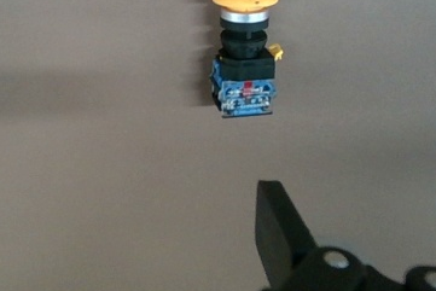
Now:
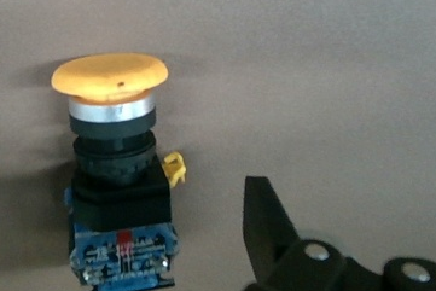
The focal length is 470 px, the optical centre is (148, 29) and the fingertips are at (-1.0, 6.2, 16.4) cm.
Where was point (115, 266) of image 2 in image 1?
[241, 100]
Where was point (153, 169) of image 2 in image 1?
[265, 51]
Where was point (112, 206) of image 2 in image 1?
[242, 68]
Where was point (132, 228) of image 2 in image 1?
[252, 80]
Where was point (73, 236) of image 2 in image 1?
[219, 84]
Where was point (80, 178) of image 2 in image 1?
[223, 53]
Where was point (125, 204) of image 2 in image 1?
[249, 67]
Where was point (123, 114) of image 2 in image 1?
[252, 19]
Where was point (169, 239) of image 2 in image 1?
[272, 88]
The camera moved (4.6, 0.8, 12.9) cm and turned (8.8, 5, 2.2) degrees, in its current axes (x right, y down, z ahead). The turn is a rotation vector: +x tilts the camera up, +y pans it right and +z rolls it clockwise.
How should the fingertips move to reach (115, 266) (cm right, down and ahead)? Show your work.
In image 1: (241, 100)
Lens distortion: small
Without the rotation = (241, 100) rotated by (-8.8, -5, -2.2) degrees = (206, 172)
Shift in y = 172 − 266 = -94 px
Pixels from centre = 172 − 29 = 143 px
Depth = (focal length × move down − pixels from centre × move ahead) / shift = (470 × 0.8 − 143 × 12.9) / (-94) = (376 − 1844.7) / (-94) = -1468.7 / (-94) = 15.6 cm
Right of the camera = (x − centre x) × depth / focal length = (115 − 148) × 15.6 / 470 = -1.1 cm
Down from the camera = (y − centre y) × depth / focal length = (266 − 29) × 15.6 / 470 = 7.9 cm
From the fingertips = (right, down, depth) − fingertips = (-1.1, 7.9, 15.6) − (-1.0, 6.2, 16.4) = (-0.1, 1.7, -0.8) cm
Between the fingers? maybe
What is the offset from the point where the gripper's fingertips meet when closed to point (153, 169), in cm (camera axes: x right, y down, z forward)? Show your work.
In image 1: (265, 51)
Lens distortion: small
Without the rotation = (265, 51) rotated by (-8.8, -5, -2.2) degrees = (226, 120)
Shift in x = 226 − 153 = 73 px
Pixels from centre = 226 − 148 = 78 px
Depth = (focal length × move right − pixels from centre × move ahead) / shift = (470 × 4.6 − 78 × 12.9) / 73 = (2162 − 1006.2) / 73 = 1155.8 / 73 = 15.8 cm
Right of the camera = (x − centre x) × depth / focal length = (153 − 148) × 15.8 / 470 = 0.2 cm
Down from the camera = (y − centre y) × depth / focal length = (169 − 29) × 15.8 / 470 = 4.7 cm
From the fingertips = (right, down, depth) − fingertips = (0.2, 4.7, 15.8) − (-1.0, 6.2, 16.4) = (1.2, -1.5, -0.6) cm
Between the fingers? maybe
